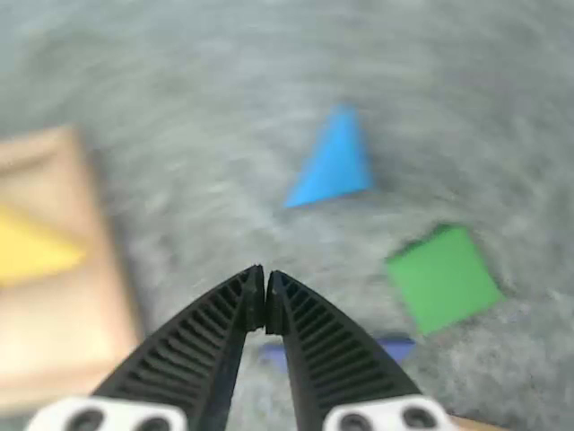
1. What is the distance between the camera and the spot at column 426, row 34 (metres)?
roughly 0.165m
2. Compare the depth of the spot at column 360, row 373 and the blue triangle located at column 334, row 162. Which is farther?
the blue triangle located at column 334, row 162
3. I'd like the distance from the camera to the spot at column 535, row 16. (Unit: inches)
roughly 6.3in
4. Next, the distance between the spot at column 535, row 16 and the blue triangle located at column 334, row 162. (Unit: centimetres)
roughly 9.8cm
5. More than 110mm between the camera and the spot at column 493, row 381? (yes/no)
yes
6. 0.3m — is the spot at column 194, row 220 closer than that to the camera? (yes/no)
yes
